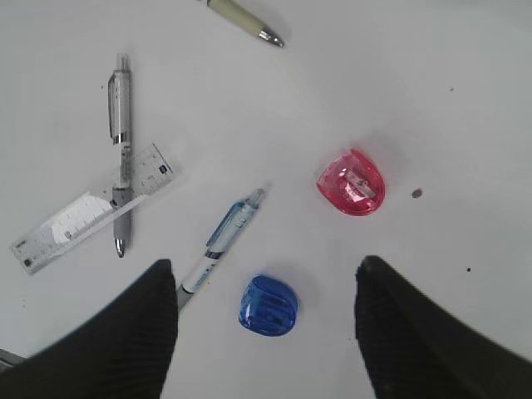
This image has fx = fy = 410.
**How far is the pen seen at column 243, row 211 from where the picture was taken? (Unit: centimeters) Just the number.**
28.7

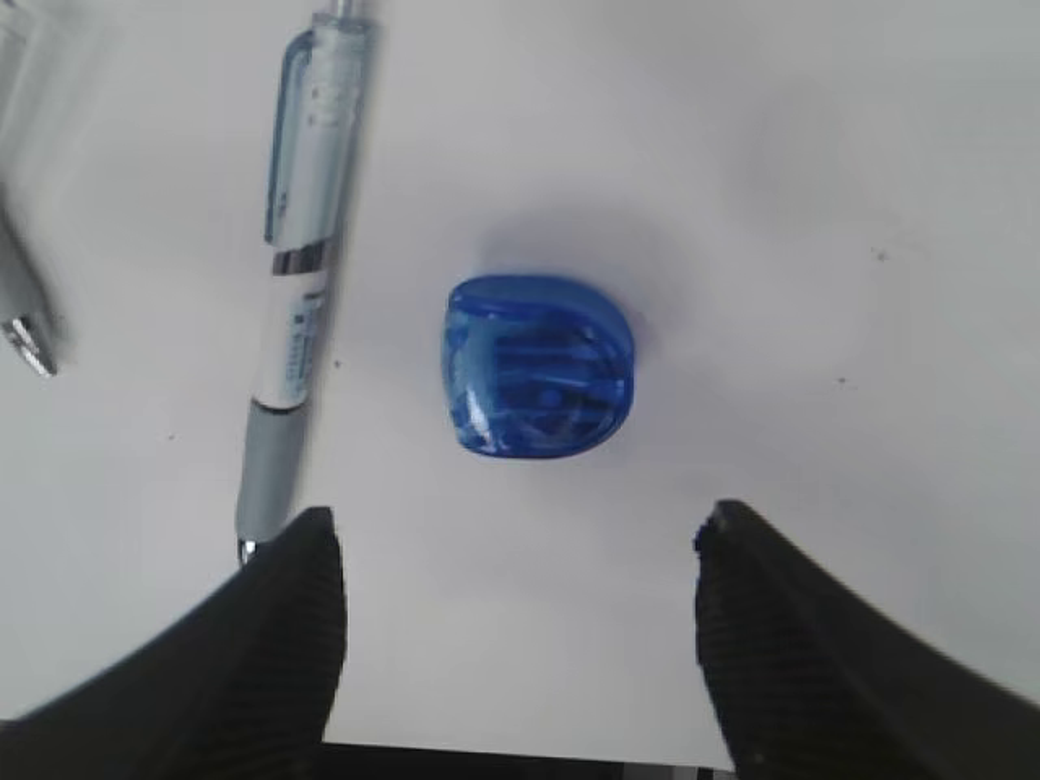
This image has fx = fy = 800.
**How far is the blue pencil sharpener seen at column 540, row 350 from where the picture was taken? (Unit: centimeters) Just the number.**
15.8

